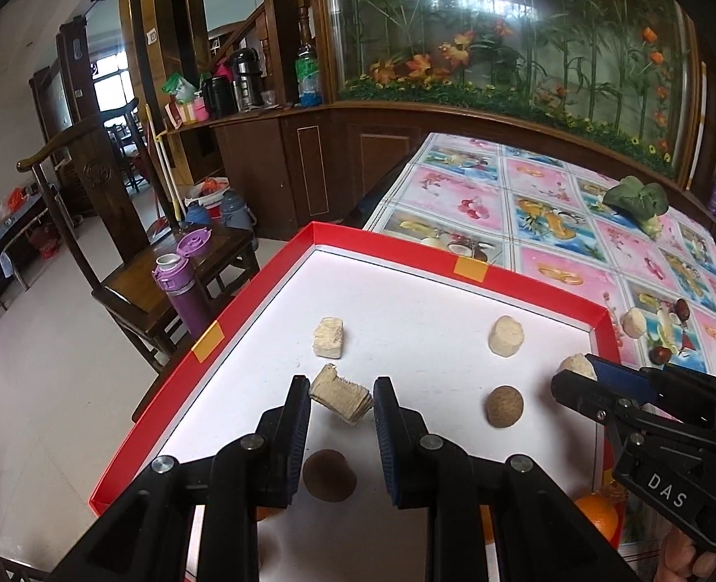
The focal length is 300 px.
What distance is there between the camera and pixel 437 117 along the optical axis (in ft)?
3.62

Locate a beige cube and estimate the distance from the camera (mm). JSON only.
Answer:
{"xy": [328, 338], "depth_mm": 173}

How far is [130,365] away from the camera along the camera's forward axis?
1.03m

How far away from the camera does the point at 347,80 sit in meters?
1.18

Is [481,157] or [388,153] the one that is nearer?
[481,157]

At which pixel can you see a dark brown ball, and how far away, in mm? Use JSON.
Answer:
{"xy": [330, 475], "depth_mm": 117}

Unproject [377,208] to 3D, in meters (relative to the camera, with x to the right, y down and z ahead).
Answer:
(0.022, -0.092, 0.327)

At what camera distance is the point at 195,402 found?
157 millimetres

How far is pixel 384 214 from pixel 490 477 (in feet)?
0.93

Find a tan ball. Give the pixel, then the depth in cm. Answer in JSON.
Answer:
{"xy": [504, 406], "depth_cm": 13.9}

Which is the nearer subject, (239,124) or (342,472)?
(342,472)

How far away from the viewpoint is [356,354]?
0.612ft

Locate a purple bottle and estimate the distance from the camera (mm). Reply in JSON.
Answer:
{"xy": [183, 289], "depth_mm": 424}

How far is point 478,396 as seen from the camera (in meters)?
0.16

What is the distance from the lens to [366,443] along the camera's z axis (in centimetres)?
14.4

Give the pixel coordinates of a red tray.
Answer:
[531, 278]

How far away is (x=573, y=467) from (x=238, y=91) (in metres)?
1.83

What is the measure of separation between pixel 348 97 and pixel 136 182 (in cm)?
320.7

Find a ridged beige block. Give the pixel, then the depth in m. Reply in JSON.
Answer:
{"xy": [343, 404], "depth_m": 0.108}

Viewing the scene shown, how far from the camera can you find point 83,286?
1516mm

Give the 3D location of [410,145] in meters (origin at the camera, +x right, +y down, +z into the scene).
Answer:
(0.240, -0.654, 1.236)

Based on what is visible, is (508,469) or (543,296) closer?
(508,469)

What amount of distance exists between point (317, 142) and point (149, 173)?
79.5 cm
